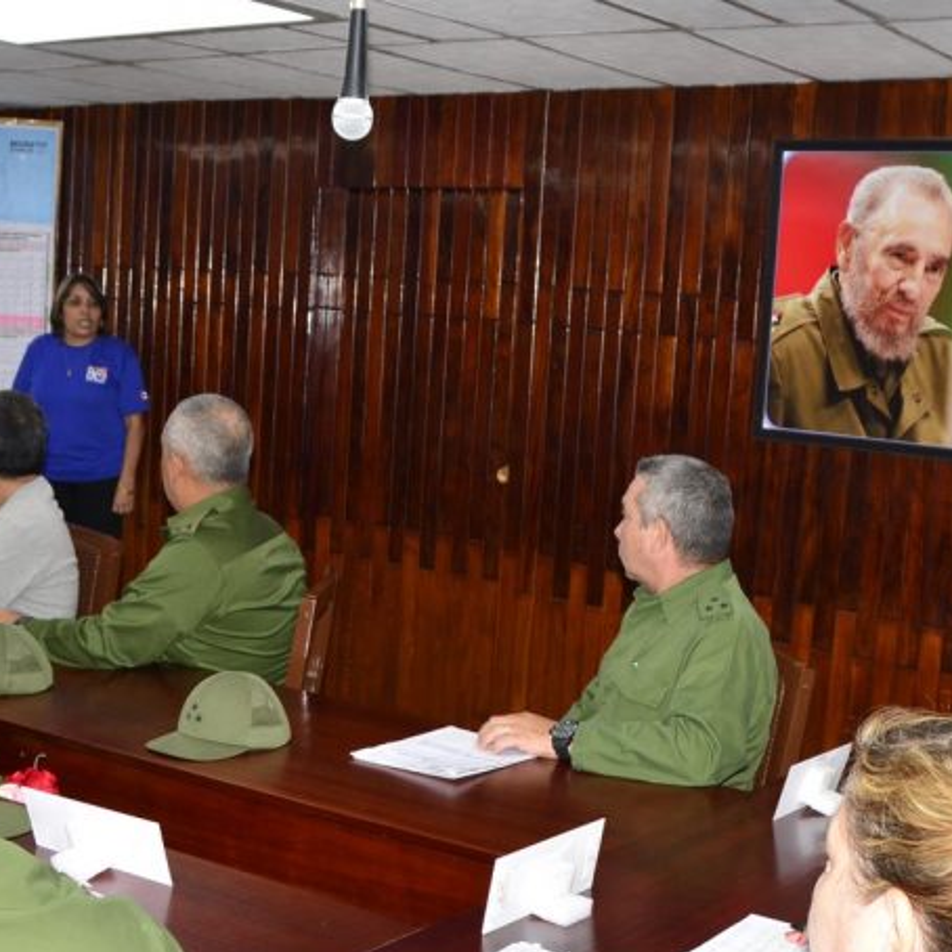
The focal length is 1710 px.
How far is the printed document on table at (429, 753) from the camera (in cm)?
315.6
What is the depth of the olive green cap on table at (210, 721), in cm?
310.4
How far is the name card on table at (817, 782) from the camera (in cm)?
298.2
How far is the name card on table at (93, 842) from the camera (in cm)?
251.4
